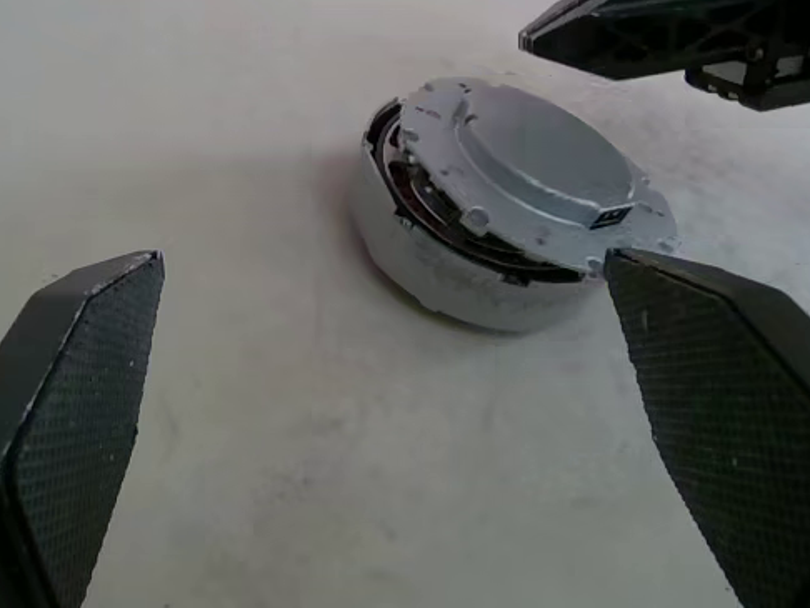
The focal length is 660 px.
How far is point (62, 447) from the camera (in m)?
0.065
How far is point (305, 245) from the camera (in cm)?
19.6
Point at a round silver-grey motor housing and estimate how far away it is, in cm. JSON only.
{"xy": [495, 200], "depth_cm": 18.6}
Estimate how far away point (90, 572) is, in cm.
7.3
